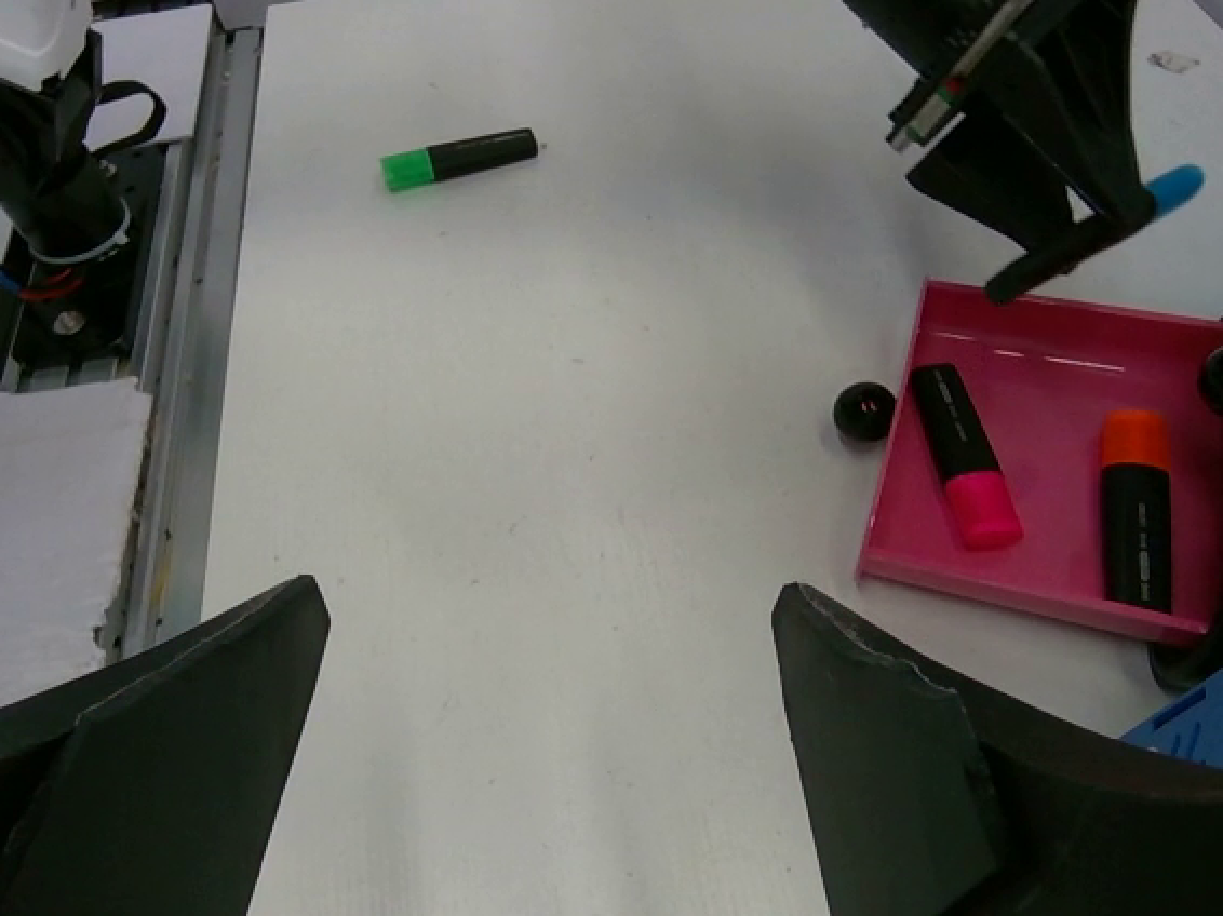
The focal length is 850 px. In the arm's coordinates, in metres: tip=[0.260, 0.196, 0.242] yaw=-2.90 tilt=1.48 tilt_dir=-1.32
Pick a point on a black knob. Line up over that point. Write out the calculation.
Black knob: at (865, 411)
Going straight down, the gripper lands at: (591, 866)
Offset right in the picture ≈ 0.132 m
Offset up in the picture ≈ 0.198 m
Picture right, in the arm's axes = (cos(yaw), sin(yaw)) = (cos(-2.90), sin(-2.90)) = (-0.971, -0.239)
Picture up, in the arm's axes = (-sin(yaw), cos(yaw)) = (0.239, -0.971)
Move = offset right × picture right + offset up × picture up = 0.132 × (-0.971, -0.239) + 0.198 × (0.239, -0.971) = (-0.081, -0.224) m
New position = tip + move = (0.260, 0.196) + (-0.081, -0.224) = (0.179, -0.028) m
Distance to move = √((-0.081)² + (-0.224)²) = 0.238 m
Already lined up (within 0.02 m)? 0.238 ≥ 0.02, so no
